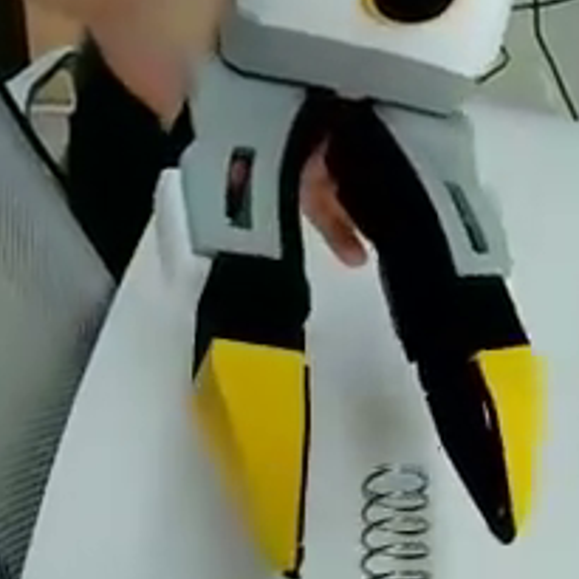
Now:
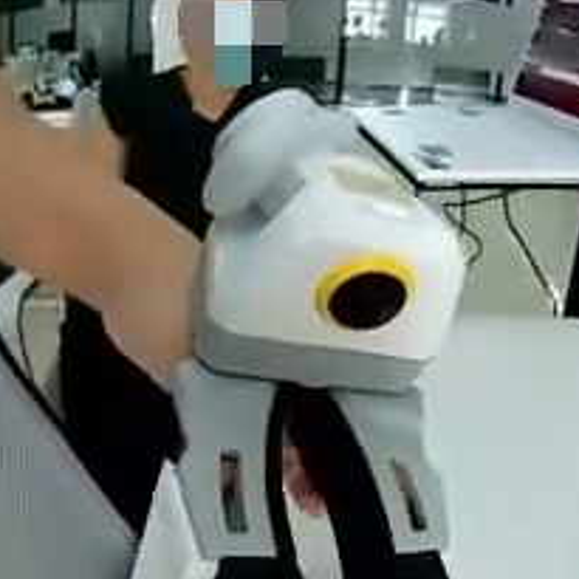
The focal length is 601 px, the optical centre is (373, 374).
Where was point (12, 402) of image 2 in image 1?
[0, 132]
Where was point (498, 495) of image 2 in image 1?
hidden
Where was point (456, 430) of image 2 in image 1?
hidden
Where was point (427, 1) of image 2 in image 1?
out of view
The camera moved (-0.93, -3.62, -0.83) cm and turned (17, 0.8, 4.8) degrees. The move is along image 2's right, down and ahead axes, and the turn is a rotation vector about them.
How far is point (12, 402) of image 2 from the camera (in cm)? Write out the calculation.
Same point in image 1: (0, 132)
Lens distortion: too large to triangulate
Estimated depth ≈ 24.6 cm
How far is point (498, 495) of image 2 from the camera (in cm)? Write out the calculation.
Same point in image 1: hidden, so can't triangulate
Estimated depth ≈ 36.4 cm
